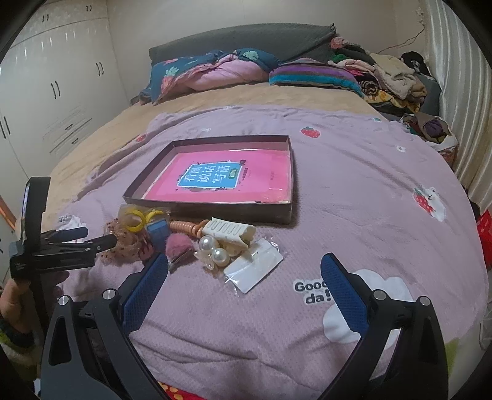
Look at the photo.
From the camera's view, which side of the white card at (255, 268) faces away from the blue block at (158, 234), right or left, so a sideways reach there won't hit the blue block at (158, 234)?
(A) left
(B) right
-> (B) right
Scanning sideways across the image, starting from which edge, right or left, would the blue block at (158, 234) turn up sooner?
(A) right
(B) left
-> (B) left
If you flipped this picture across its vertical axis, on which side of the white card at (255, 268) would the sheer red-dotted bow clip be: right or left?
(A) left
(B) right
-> (B) right
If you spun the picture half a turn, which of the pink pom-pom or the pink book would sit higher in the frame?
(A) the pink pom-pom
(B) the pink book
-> (A) the pink pom-pom
